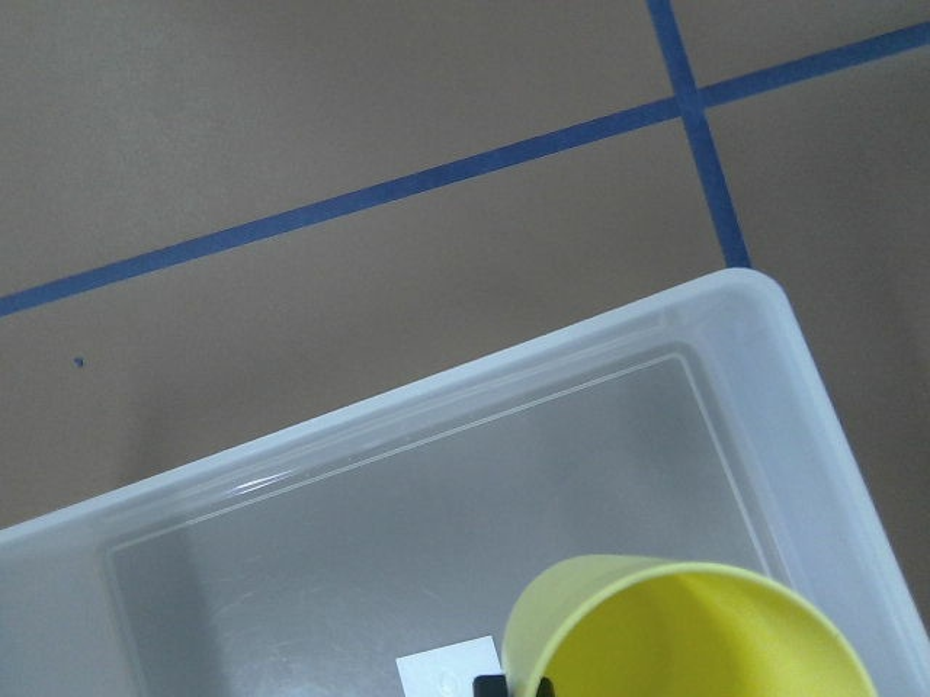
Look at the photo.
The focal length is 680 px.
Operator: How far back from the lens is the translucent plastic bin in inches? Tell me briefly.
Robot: Seen from the camera, the translucent plastic bin lies at a depth of 11.4 inches.
